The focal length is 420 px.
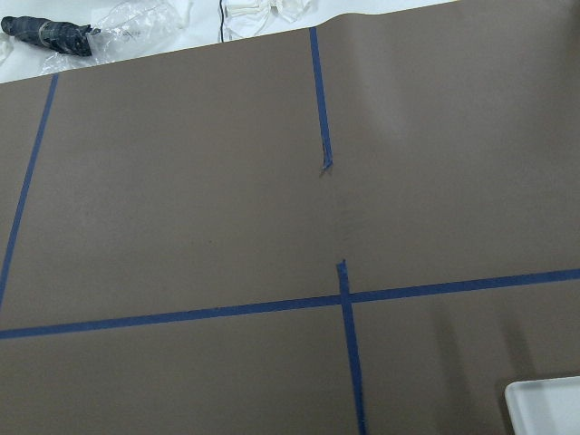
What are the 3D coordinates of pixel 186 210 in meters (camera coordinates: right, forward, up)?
(-0.124, 0.503, 0.010)

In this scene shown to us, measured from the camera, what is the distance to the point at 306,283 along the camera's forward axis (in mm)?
440

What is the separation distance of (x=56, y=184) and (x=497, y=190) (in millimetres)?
539

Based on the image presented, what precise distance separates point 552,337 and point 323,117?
0.34 metres

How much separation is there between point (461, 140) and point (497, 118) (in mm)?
51

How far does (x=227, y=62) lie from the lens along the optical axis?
597 mm

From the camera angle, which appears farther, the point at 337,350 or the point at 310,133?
the point at 310,133

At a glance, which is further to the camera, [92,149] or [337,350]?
[92,149]

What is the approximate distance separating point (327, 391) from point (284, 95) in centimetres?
36.4

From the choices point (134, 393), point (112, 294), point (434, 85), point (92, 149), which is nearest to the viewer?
point (134, 393)

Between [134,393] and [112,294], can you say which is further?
[112,294]

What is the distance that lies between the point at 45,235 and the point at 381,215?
1.342 feet

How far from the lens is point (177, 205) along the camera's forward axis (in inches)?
20.00

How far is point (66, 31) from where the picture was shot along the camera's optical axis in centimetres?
78.6

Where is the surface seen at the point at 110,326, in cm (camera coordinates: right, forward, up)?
(-19.5, 45.6, -11.7)

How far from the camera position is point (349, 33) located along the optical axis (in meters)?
0.58

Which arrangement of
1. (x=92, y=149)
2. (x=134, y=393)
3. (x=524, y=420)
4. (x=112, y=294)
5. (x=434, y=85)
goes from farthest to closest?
(x=92, y=149), (x=434, y=85), (x=112, y=294), (x=134, y=393), (x=524, y=420)

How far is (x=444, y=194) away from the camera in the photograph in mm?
456

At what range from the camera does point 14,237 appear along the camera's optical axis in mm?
528

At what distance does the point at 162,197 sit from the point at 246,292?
0.550 ft

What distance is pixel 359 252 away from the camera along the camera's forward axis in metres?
0.45

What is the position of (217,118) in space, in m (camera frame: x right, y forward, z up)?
(-0.096, 0.556, 0.134)

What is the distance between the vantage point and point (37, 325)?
471 mm
